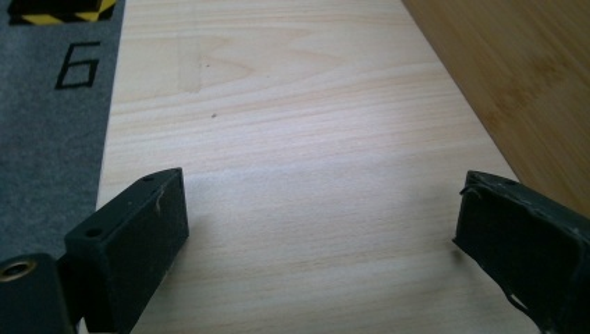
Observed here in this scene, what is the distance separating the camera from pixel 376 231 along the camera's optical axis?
0.099 m

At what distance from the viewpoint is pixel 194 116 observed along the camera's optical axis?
12.0 centimetres

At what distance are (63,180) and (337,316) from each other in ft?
2.829

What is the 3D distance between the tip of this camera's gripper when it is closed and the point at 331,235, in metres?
0.021

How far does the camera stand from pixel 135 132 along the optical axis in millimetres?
115

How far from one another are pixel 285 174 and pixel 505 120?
8.4 centimetres

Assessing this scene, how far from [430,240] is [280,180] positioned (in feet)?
0.177

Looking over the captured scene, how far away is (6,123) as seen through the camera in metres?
0.805

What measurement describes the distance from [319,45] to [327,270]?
102mm

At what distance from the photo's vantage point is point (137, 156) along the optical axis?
0.110m

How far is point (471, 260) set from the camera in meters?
0.096

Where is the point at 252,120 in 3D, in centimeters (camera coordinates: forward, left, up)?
(11.9, 1.7, 1.9)

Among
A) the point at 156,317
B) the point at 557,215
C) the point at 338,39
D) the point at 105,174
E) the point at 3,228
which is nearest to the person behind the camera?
the point at 557,215

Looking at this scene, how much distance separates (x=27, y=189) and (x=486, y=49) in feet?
3.065

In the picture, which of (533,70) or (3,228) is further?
(3,228)

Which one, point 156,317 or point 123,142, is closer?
point 156,317

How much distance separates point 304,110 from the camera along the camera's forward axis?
0.123m

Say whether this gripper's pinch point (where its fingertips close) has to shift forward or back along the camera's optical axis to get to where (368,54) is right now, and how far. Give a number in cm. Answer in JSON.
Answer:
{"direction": "forward", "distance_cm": 2.6}

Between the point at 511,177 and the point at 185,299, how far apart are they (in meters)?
0.119

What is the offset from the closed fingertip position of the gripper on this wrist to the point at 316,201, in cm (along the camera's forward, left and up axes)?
(-1.0, 0.2, -0.4)

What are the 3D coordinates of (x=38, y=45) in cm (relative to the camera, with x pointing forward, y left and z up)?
(95.1, 81.5, 38.8)

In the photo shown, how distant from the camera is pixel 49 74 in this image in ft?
2.930

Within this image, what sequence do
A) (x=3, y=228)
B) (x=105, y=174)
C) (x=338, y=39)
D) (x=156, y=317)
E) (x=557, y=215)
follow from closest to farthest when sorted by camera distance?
(x=557, y=215) → (x=156, y=317) → (x=105, y=174) → (x=338, y=39) → (x=3, y=228)

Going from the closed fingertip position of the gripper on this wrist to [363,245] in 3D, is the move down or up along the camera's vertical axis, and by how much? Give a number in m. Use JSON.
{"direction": "down", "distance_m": 0.018}

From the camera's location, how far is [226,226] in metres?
0.099

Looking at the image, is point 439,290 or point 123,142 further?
point 123,142

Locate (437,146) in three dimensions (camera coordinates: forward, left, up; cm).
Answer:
(11.6, -5.5, 0.8)
